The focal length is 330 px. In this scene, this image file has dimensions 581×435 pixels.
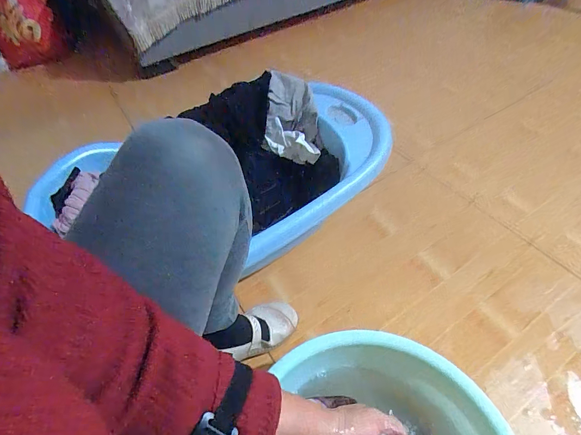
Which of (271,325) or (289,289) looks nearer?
(271,325)

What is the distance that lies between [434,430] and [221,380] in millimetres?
381

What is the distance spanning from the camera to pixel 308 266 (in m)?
0.78

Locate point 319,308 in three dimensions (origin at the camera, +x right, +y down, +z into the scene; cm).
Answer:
(6.0, 18.9, 68.3)

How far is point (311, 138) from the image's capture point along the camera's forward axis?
0.81 metres

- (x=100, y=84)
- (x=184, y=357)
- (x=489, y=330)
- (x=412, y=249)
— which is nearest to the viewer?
(x=184, y=357)

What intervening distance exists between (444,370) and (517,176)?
2.046ft

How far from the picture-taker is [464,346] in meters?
0.60

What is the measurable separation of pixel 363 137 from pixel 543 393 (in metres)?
0.57

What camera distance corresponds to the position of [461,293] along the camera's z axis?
0.66 m

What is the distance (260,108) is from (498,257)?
2.156 feet

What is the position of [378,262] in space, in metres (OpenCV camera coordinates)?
(0.195, 0.100, 0.727)

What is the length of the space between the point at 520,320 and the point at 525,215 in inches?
11.27

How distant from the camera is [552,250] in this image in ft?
2.34

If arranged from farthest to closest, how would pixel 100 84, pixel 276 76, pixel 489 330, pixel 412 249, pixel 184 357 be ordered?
pixel 276 76, pixel 412 249, pixel 489 330, pixel 100 84, pixel 184 357

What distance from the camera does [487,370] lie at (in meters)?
0.58

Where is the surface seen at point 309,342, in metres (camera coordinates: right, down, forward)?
(0.030, 0.197, 0.519)

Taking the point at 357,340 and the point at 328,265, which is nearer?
the point at 357,340

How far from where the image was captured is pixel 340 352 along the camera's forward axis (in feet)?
1.72

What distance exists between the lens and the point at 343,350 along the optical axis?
52.1cm

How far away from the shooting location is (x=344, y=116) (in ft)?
2.65

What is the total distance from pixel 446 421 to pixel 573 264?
45.7 cm

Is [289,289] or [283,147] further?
[283,147]
